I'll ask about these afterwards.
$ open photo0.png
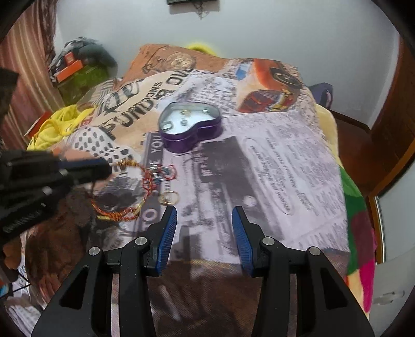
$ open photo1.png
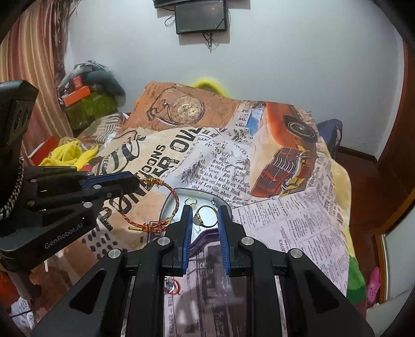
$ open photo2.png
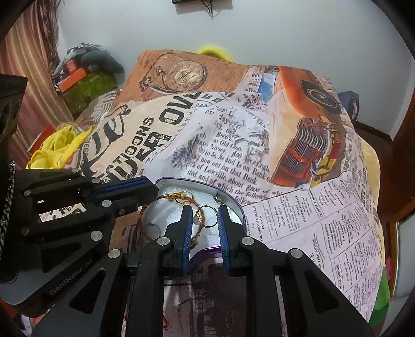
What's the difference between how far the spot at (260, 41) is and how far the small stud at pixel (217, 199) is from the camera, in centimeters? About 64.5 cm further away.
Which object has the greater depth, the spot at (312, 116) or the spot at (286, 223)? The spot at (312, 116) is further.
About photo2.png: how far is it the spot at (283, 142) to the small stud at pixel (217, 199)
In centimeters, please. Close to 12.1 cm.
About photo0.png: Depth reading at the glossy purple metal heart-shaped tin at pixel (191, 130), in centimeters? I'd say 21.4 cm.
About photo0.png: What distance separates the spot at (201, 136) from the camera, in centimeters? Approximately 23.6 cm.
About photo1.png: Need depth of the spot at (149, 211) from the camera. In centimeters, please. It's roughly 24.3 cm from the lens.
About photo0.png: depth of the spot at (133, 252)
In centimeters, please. I'd say 6.8 cm.
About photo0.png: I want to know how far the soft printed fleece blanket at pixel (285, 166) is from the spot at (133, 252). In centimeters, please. approx 19.6 cm
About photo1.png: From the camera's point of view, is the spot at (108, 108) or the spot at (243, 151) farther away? The spot at (108, 108) is further.
